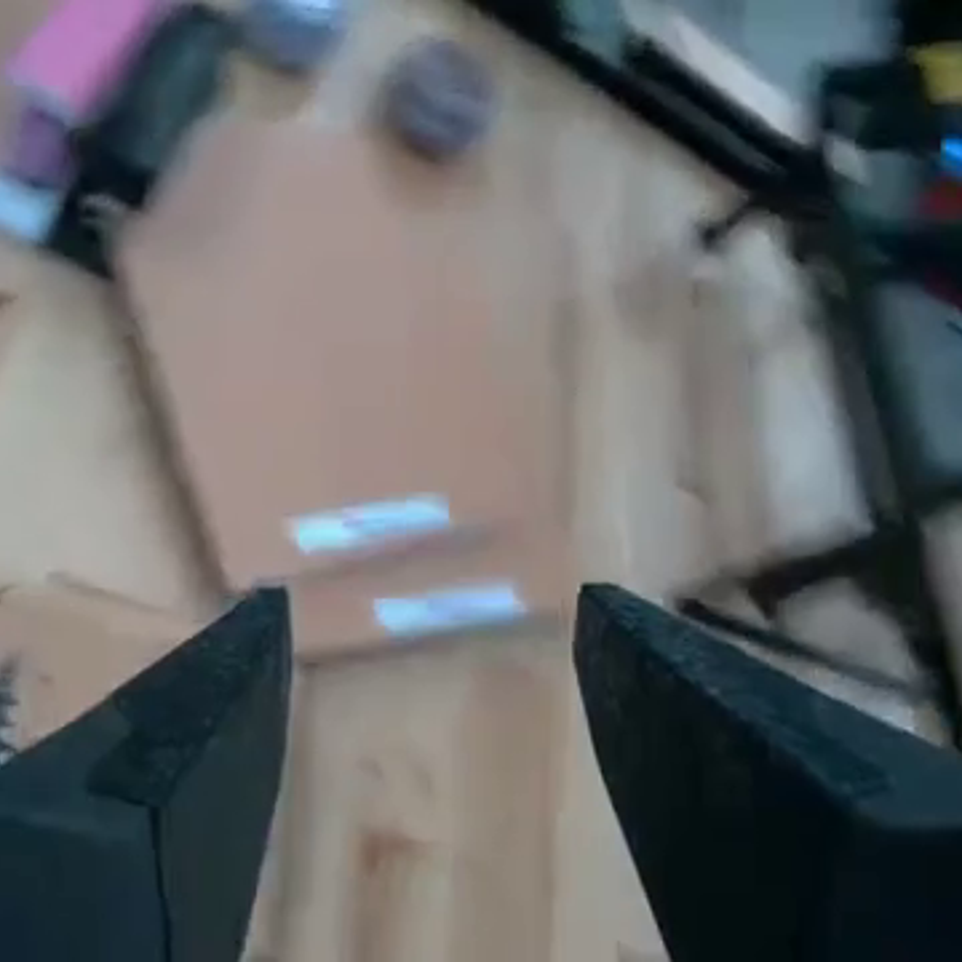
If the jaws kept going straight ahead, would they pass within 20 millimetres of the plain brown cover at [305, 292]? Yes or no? No
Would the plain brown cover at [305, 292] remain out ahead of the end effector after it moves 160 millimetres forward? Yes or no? Yes
